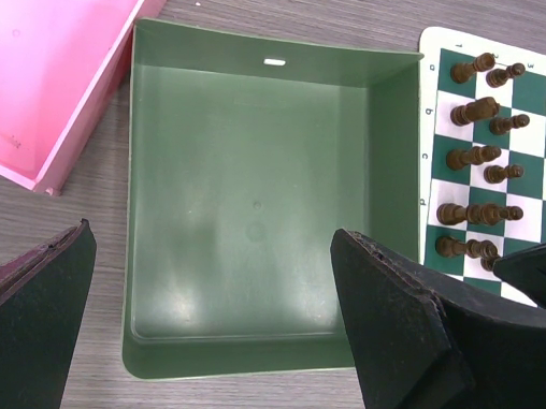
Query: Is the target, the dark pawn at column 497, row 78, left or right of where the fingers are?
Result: right
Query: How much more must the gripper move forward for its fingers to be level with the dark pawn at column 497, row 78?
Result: 0.210 m
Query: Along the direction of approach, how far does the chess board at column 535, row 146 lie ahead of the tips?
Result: 0.172 m
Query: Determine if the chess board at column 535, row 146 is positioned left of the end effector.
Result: no
